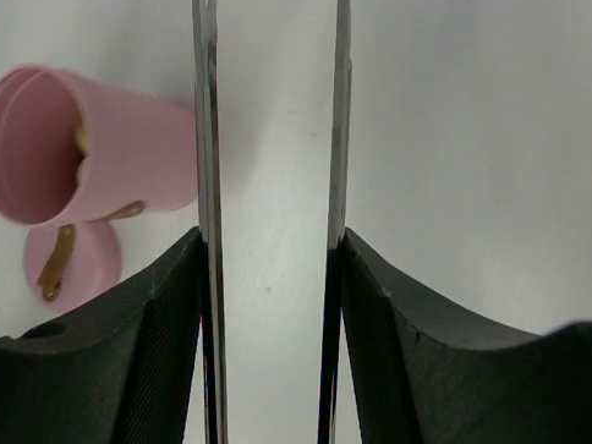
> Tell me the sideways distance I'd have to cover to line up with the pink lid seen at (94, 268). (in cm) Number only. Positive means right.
-16.7
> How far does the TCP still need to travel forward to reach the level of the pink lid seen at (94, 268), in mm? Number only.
142
